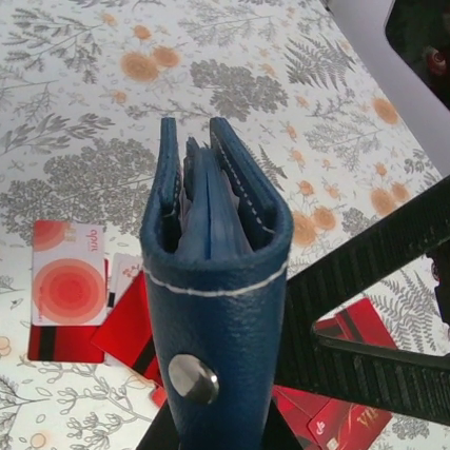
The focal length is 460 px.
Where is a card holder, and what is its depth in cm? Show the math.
Pixel: (218, 226)
Opposite edges: (147, 296), (282, 312)
Size in the image = sqrt((282 - 147)^2 + (312 - 296)^2) = 136 px
Actual size: about 1.6 cm
Distance from the camera = focal length * actual size / size in the image = 460 * 1.6 / 136 = 5.4 cm
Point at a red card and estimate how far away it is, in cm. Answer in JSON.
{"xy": [349, 424], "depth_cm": 39.7}
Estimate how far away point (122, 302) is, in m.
0.36
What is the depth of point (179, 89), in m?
0.49
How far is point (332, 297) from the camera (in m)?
0.09
